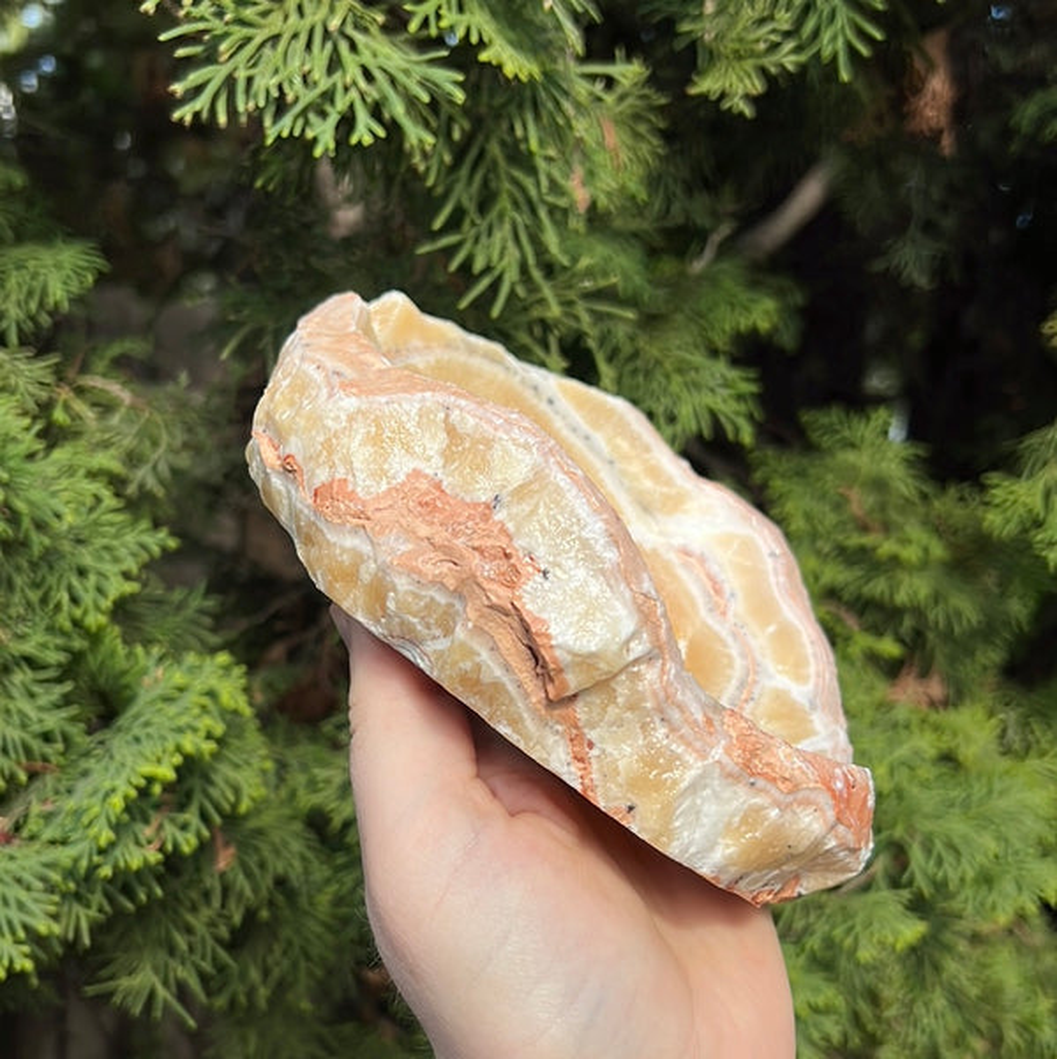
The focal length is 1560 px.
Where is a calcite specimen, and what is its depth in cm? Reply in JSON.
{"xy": [570, 590], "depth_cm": 33.1}
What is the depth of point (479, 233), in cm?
45.5
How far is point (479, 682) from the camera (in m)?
0.342
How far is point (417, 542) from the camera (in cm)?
34.0
